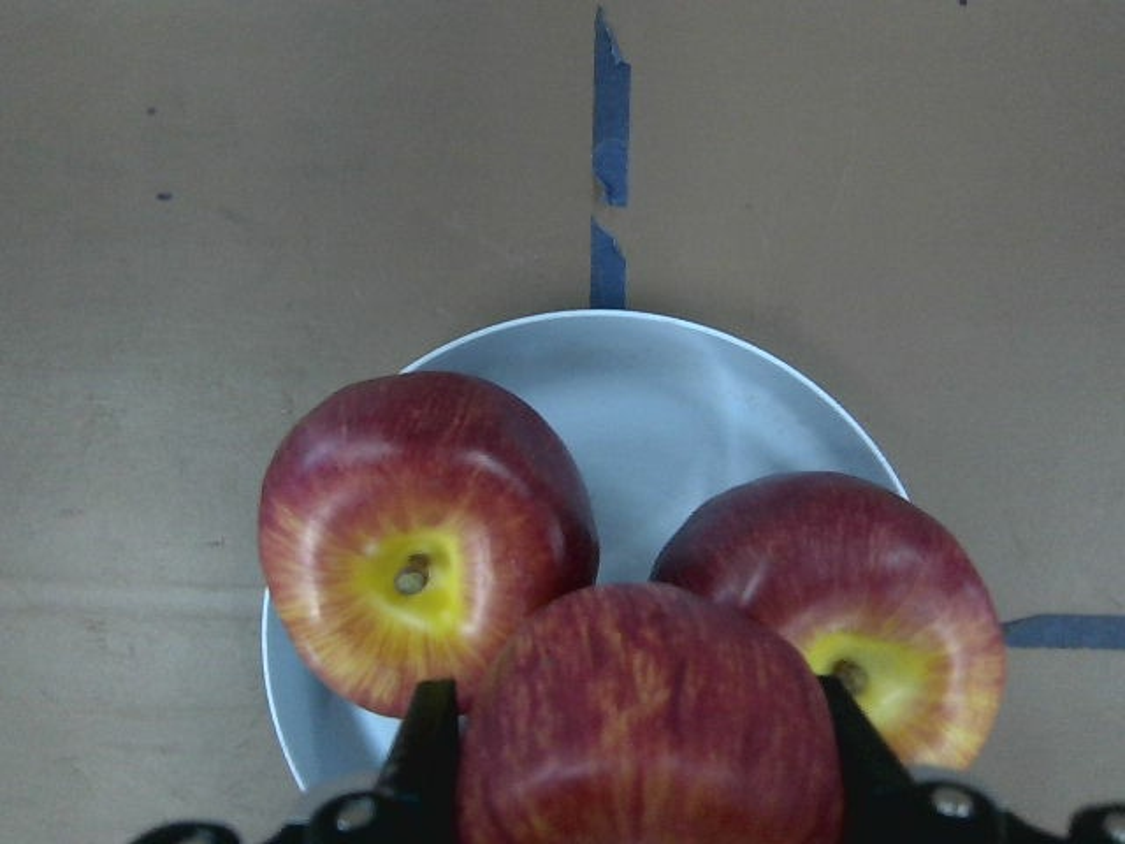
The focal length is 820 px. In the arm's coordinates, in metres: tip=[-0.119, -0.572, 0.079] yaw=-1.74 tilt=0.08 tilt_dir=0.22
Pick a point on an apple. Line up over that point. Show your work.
Apple: at (642, 688)
Spot straight below the gripper: (618, 615)
Gap right in the picture ~ 0.002 m
Gap up in the picture ~ 0.021 m, ignoring height (the point only appears below the landing spot because of the viewpoint)
Picture right, in the arm's axes = (cos(yaw), sin(yaw)) = (cos(-1.74), sin(-1.74)) = (-0.168, -0.986)
Picture up, in the arm's axes = (-sin(yaw), cos(yaw)) = (0.986, -0.168)
Move = gap right * picture right + gap up * picture up = 0.002 * (-0.168, -0.986) + 0.021 * (0.986, -0.168) = (0.020, -0.006) m
New position = tip + move = (-0.119, -0.572) + (0.020, -0.006) = (-0.099, -0.578) m
Distance to move = sqrt(0.020**2 + (-0.006)**2) = 0.021 m
Lined up already (within 0.02 m)? 0.021 >= 0.02, so no
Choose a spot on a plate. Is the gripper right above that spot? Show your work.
Plate: at (686, 414)
Spot straight below the gripper: (618, 615)
Gap right in the picture ~ 0.020 m
Gap up in the picture ~ 0.058 m
Picture right, in the arm's axes = (cos(yaw), sin(yaw)) = (cos(-1.74), sin(-1.74)) = (-0.168, -0.986)
Picture up, in the arm's axes = (-sin(yaw), cos(yaw)) = (0.986, -0.168)
Move = gap right * picture right + gap up * picture up = 0.020 * (-0.168, -0.986) + 0.058 * (0.986, -0.168) = (0.054, -0.029) m
New position = tip + move = (-0.119, -0.572) + (0.054, -0.029) = (-0.065, -0.601) m
Distance to move = sqrt(0.054**2 + (-0.029)**2) = 0.061 m
Lined up (within 0.02 m)? 0.061 >= 0.02, so no
